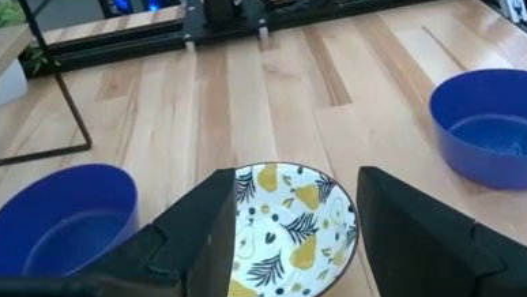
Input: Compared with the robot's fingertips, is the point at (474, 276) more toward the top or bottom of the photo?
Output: The point at (474, 276) is nearer the bottom of the photo than the robot's fingertips.
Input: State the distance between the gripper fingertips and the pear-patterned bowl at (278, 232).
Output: About 9.1 inches from the pear-patterned bowl at (278, 232).
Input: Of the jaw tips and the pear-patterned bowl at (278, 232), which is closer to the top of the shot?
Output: The jaw tips are closer to the top edge than the pear-patterned bowl at (278, 232).
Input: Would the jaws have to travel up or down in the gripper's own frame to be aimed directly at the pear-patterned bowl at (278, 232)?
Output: Shift down.
